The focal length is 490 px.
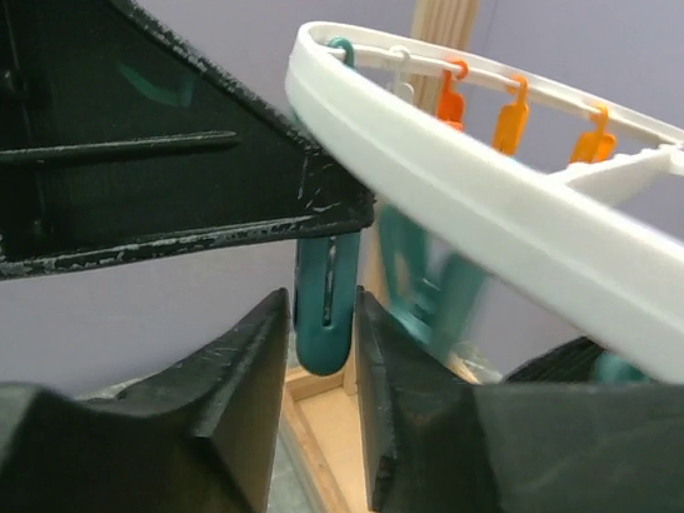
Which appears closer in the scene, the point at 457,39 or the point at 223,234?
the point at 223,234

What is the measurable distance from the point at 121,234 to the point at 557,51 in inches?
21.06

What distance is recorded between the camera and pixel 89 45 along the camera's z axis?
104mm

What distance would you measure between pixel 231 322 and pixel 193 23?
0.380 meters

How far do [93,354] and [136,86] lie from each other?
1.856 ft

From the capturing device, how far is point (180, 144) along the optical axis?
0.110 metres

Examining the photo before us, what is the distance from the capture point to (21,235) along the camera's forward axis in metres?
0.102

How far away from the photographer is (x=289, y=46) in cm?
47.4

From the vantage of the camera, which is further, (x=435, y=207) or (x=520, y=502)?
(x=435, y=207)

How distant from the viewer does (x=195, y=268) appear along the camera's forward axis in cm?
58.6

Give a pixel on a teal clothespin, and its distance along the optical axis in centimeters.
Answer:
(328, 333), 12.9 centimeters

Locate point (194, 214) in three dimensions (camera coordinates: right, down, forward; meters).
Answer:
(-0.034, -0.010, 0.114)

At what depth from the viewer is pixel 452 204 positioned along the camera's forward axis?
7.7cm

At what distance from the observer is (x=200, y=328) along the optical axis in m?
0.644

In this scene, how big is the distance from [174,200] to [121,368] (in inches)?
22.93

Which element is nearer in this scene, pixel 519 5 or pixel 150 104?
pixel 150 104

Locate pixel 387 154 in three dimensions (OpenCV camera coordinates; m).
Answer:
(0.008, -0.018, 0.085)

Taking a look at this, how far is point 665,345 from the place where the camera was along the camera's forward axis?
0.062 metres
